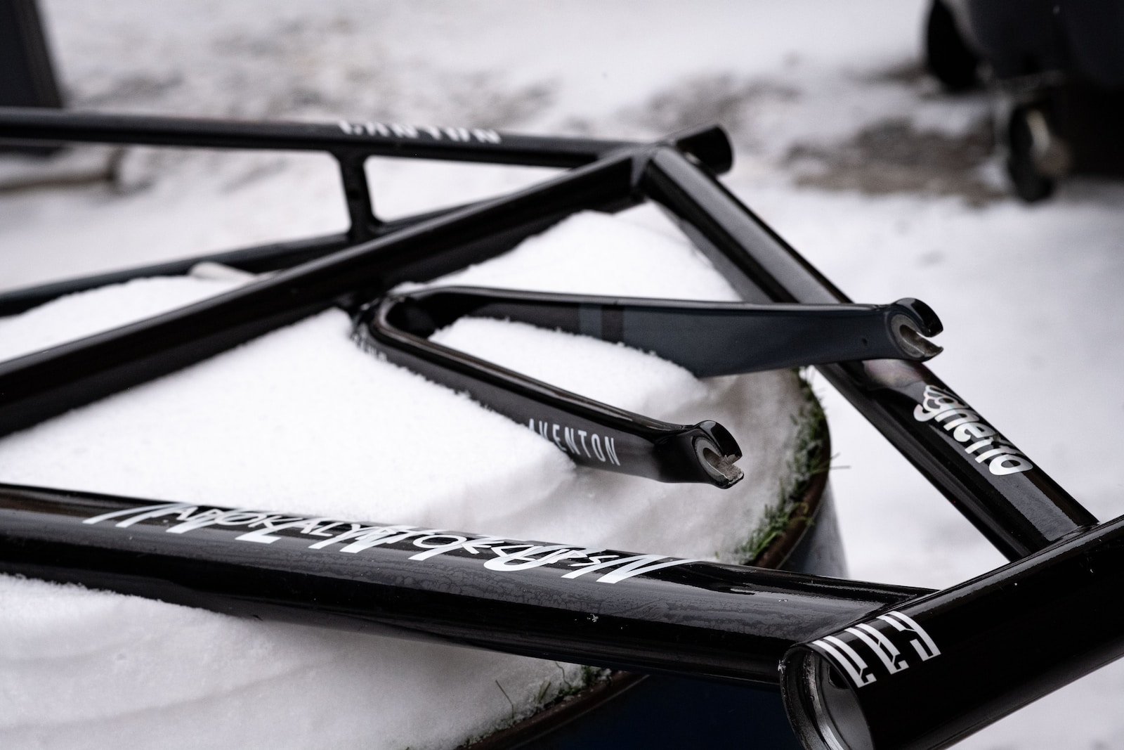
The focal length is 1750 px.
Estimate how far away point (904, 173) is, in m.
3.273
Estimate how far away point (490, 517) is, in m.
1.140
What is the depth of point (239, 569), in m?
1.035
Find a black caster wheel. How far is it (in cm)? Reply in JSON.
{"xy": [1034, 154], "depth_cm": 289.1}
